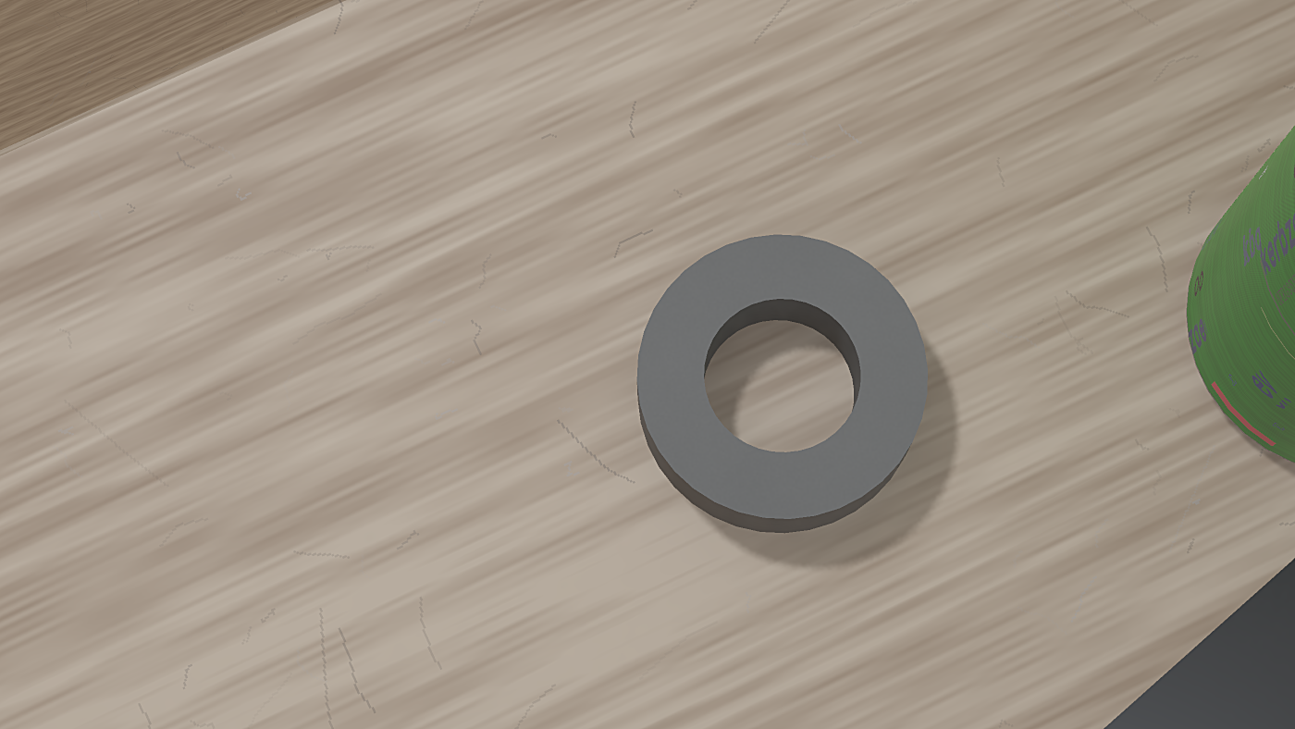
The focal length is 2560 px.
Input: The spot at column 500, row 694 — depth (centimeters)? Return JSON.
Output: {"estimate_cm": 52.8}
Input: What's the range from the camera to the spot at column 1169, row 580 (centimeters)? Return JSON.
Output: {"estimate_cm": 53.2}
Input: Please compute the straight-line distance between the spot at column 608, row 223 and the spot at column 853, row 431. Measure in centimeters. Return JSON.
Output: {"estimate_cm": 7.3}
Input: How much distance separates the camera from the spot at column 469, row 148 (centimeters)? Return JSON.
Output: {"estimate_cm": 55.3}
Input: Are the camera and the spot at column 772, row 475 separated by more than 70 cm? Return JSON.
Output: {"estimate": false}
